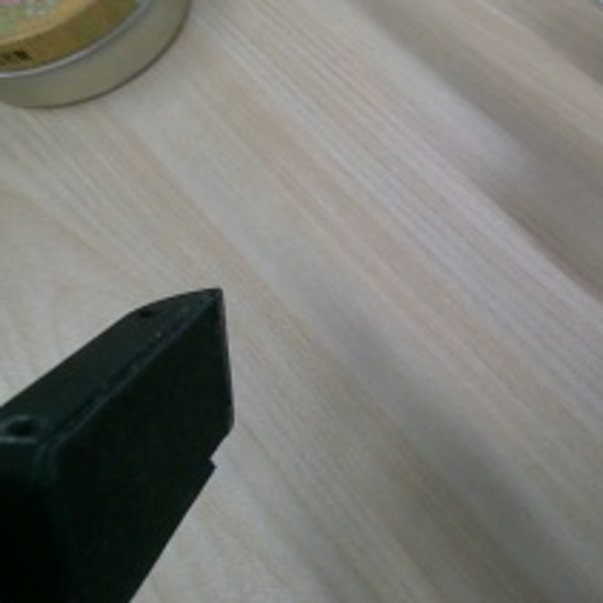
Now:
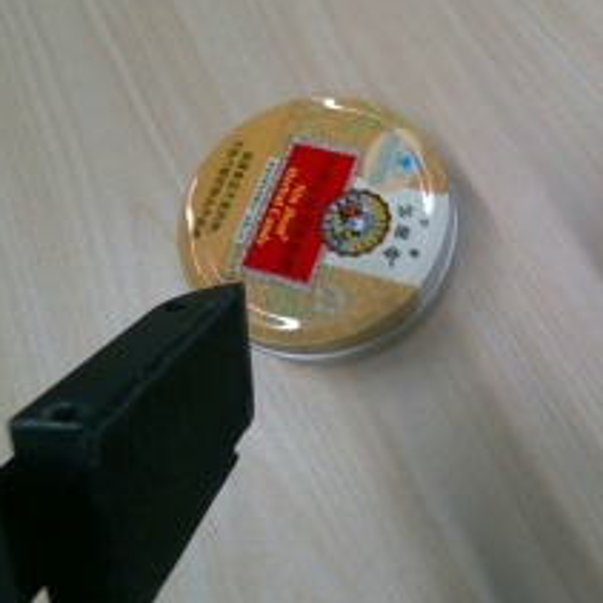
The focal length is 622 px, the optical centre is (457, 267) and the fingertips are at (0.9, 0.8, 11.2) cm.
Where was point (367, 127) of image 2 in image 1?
out of view
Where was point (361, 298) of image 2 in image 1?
out of view
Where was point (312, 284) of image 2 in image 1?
out of view
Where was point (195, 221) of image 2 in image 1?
out of view
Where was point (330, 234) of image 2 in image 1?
out of view
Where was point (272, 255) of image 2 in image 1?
out of view
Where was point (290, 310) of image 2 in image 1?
[1, 20]
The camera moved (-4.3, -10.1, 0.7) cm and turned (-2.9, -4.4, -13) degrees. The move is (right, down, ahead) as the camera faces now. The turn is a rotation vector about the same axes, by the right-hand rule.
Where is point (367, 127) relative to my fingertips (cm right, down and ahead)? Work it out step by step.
In image 1: out of view, so can't triangulate
Depth by eye ~ 16.4 cm
Right of the camera = (x - centre x) * depth / focal length = (367 - 457) * 16.4 / 622 = -2.4 cm
Down from the camera = (y - centre y) * depth / focal length = (127 - 267) * 16.4 / 622 = -3.7 cm
From the fingertips = (right, down, depth) - fingertips = (-2.4, -3.7, 16.4) - (0.9, 0.8, 11.2) = (-3.3, -4.5, 5.2) cm
Between the fingers? no
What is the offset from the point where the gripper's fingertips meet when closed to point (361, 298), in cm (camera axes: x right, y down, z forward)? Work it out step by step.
In image 1: out of view, so can't triangulate
Depth by eye ~ 14.6 cm
Right of the camera = (x - centre x) * depth / focal length = (361 - 457) * 14.6 / 622 = -2.3 cm
Down from the camera = (y - centre y) * depth / focal length = (298 - 267) * 14.6 / 622 = 0.7 cm
From the fingertips = (right, down, depth) - fingertips = (-2.3, 0.7, 14.6) - (0.9, 0.8, 11.2) = (-3.2, -0.1, 3.4) cm
Between the fingers? no
